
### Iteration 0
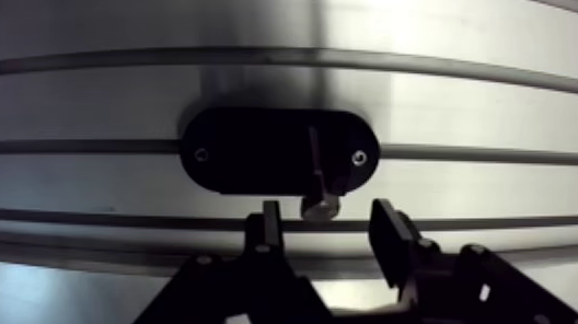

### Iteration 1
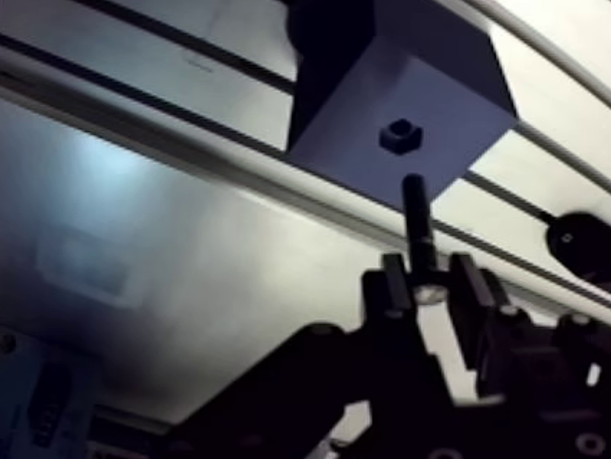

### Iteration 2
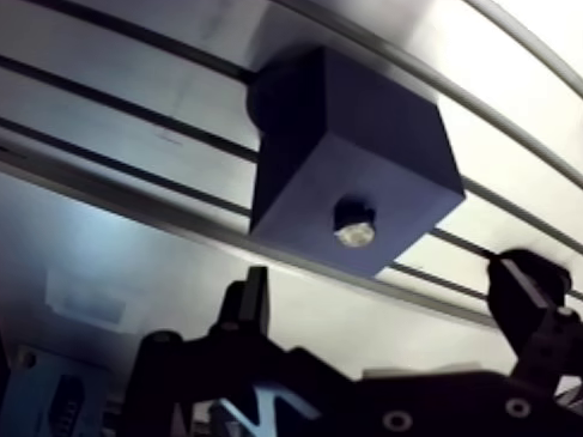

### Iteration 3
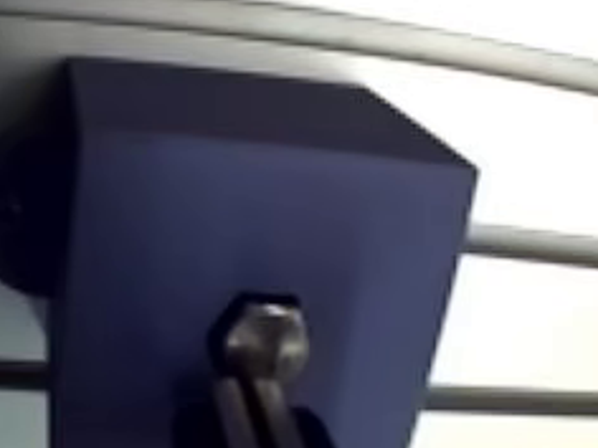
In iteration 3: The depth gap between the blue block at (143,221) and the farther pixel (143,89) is 0.029 meters.
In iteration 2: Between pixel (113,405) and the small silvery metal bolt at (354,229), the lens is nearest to the small silvery metal bolt at (354,229).
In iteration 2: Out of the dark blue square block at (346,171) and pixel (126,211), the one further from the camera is pixel (126,211).
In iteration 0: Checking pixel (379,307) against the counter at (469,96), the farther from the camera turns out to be pixel (379,307).
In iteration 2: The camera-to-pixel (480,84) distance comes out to 0.227 meters.
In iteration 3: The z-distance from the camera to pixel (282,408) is 0.165 meters.
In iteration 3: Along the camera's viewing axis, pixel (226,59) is 0.234 meters out.
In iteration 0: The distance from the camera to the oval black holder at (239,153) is 0.208 meters.
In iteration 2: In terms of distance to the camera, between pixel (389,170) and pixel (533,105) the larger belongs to pixel (533,105).
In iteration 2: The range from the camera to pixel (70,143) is 0.271 meters.
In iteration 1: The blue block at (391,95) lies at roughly 0.216 meters from the camera.
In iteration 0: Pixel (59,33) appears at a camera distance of 0.186 meters.
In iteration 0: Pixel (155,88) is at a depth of 0.205 meters.
